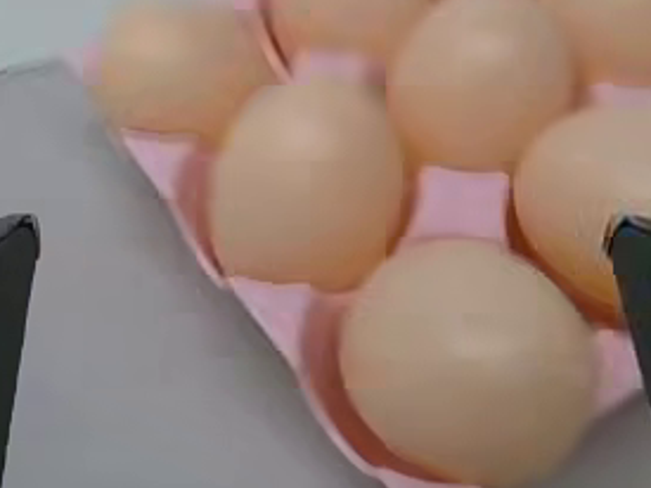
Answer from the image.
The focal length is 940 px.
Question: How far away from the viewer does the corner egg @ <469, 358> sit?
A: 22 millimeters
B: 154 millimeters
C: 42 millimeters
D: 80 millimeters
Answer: B

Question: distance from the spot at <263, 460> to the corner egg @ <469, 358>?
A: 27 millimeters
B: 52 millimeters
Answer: B

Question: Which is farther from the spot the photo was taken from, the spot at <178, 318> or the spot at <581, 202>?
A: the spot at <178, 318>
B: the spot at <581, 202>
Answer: A

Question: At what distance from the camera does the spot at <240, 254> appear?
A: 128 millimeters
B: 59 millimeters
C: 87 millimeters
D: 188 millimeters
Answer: D

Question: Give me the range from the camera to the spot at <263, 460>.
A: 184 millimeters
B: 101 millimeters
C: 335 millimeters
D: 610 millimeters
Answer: A

